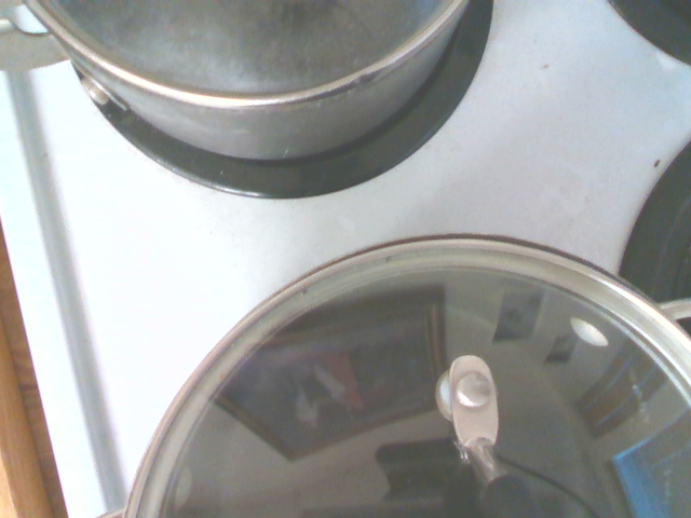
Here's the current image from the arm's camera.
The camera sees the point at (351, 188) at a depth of 302 millimetres.
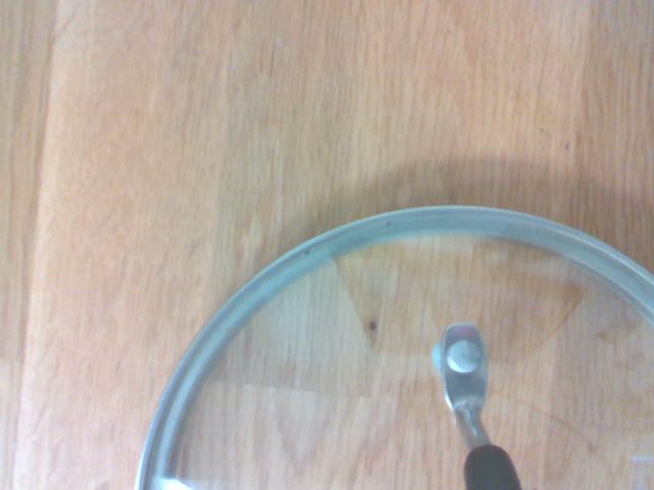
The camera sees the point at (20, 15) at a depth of 194 millimetres.
